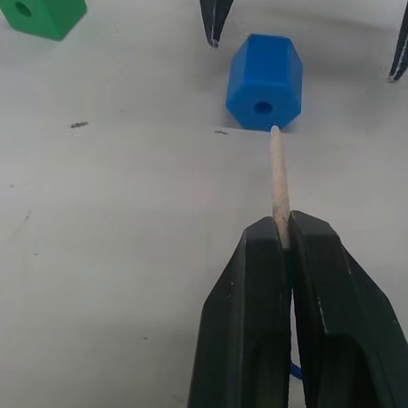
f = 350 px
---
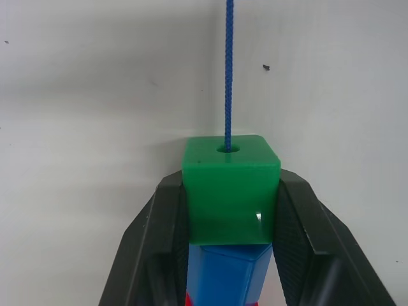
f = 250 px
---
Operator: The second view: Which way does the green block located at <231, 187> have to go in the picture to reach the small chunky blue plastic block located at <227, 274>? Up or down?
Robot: Down.
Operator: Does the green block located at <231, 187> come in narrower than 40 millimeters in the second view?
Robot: Yep.
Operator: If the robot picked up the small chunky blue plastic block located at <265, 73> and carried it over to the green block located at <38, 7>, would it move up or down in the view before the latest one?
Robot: Up.
